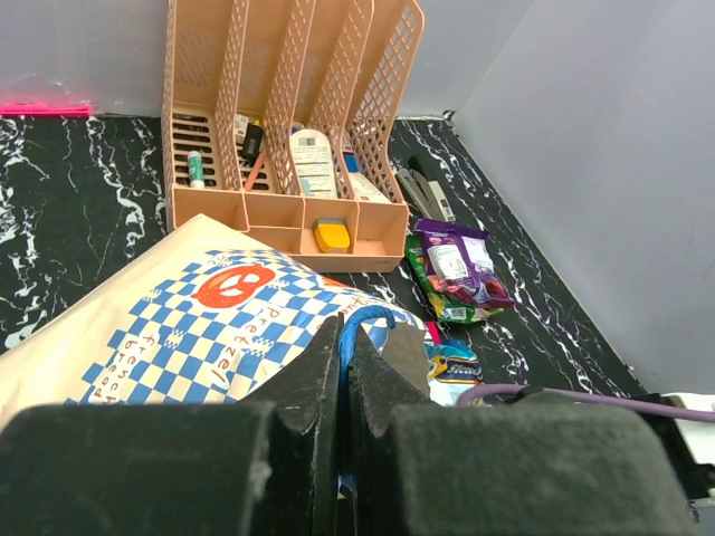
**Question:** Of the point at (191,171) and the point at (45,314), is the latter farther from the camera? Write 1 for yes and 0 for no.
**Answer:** 0

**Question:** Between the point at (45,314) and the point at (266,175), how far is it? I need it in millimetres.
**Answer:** 358 mm

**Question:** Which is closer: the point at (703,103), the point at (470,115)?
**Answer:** the point at (703,103)

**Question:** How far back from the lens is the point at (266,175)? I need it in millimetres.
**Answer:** 690 mm

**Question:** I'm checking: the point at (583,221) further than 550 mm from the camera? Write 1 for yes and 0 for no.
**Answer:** 1

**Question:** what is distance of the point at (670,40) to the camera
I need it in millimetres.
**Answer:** 674 mm

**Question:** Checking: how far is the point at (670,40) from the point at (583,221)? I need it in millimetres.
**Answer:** 312 mm

